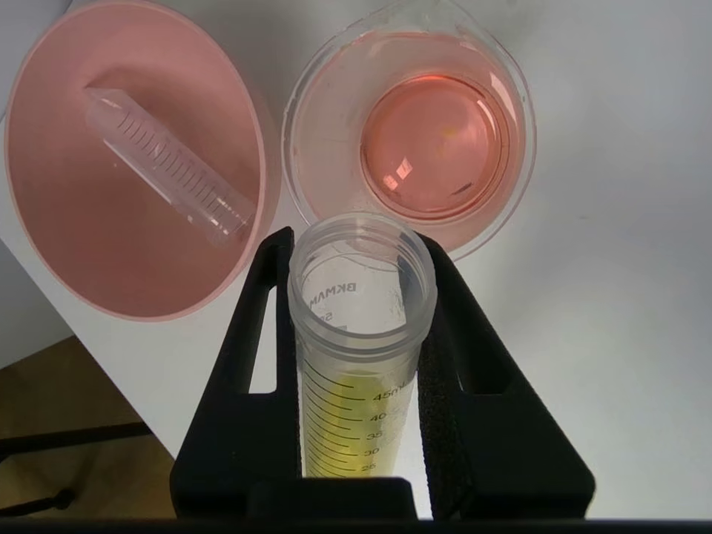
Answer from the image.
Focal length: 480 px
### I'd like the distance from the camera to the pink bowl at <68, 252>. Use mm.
248 millimetres, roughly.

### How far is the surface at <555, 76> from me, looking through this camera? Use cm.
23.5 centimetres.

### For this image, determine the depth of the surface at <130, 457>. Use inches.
About 54.1 inches from the camera.

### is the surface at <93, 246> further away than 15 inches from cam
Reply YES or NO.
NO

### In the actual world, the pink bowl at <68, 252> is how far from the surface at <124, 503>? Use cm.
Around 150.3 centimetres, point to point.

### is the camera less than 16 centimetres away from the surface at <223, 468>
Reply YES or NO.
YES

